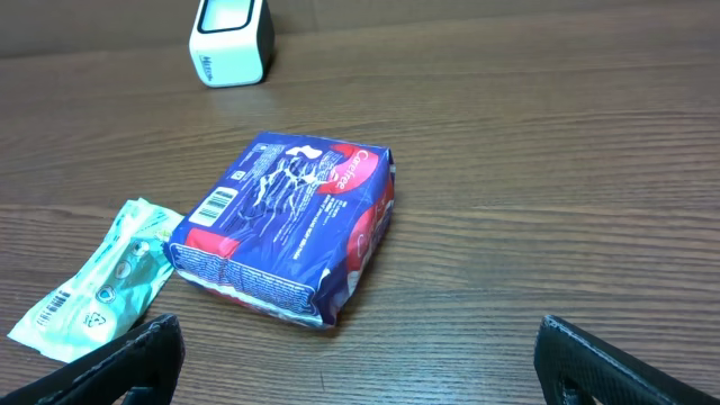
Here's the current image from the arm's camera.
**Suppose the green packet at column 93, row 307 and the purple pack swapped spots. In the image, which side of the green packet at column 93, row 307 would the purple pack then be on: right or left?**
left

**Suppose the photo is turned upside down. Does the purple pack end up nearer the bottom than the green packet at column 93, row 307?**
yes

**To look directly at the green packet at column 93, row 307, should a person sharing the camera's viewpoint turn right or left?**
left

